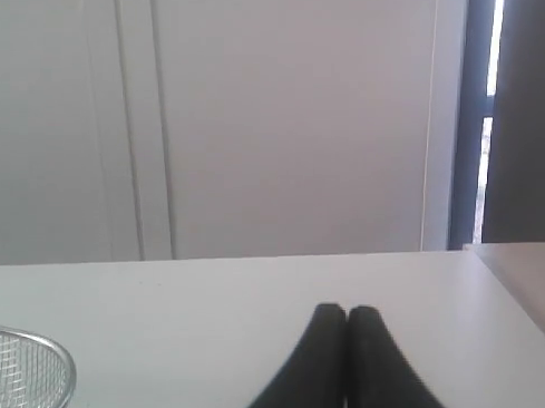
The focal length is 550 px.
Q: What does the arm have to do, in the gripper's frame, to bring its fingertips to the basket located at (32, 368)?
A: The basket is 0.253 metres to the left, 0.212 metres down and 0.276 metres forward.
